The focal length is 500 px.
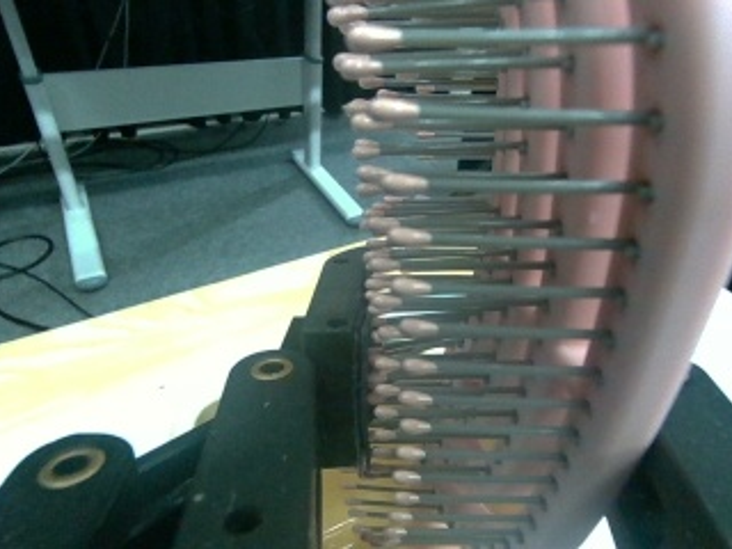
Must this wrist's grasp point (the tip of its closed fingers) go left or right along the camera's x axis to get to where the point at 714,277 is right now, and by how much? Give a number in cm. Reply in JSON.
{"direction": "right", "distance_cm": 2.0}

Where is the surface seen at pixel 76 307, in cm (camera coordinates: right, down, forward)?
(-67.0, 7.7, 117.8)

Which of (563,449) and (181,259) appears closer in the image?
(563,449)

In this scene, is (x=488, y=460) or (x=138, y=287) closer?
(x=488, y=460)

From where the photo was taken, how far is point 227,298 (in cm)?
36.4

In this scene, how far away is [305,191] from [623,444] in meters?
1.63

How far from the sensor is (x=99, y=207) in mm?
1496

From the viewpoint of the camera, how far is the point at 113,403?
10.55 inches

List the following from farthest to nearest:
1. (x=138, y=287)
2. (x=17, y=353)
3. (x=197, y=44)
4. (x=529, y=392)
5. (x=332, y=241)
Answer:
(x=197, y=44)
(x=332, y=241)
(x=138, y=287)
(x=17, y=353)
(x=529, y=392)

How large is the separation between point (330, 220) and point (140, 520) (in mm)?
1484

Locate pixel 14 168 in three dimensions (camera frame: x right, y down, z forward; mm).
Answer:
(-1109, -337, 1614)

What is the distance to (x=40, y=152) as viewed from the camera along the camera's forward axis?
1.63 metres

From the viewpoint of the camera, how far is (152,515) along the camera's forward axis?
0.203 ft

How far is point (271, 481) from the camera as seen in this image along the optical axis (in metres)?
0.06

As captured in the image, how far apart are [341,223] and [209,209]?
405 millimetres

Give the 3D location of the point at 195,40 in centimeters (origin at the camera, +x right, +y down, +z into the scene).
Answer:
(-52.6, -72.7, 155.4)

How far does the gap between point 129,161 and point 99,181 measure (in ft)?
0.47

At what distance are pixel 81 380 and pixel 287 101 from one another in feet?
4.70

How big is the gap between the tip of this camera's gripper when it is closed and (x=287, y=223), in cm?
142.5

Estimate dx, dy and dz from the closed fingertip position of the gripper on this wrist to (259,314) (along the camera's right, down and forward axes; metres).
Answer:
(-0.090, 0.021, 0.238)

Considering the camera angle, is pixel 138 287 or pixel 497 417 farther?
pixel 138 287

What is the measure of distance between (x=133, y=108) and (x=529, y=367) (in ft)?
5.10

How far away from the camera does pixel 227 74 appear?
1450mm

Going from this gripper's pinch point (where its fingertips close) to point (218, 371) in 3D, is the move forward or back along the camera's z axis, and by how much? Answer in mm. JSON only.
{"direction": "forward", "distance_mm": 178}

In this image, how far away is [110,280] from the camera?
1.26 meters

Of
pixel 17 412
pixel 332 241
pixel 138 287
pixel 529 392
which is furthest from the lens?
pixel 332 241

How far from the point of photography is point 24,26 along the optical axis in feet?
4.14
